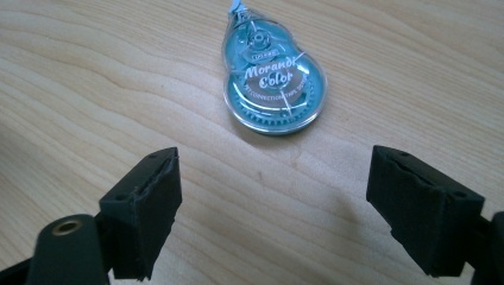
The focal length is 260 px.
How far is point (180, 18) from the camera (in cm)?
17.0
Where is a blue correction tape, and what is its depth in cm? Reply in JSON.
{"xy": [275, 86], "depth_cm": 12.3}
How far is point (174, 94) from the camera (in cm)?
14.4
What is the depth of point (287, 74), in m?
0.126
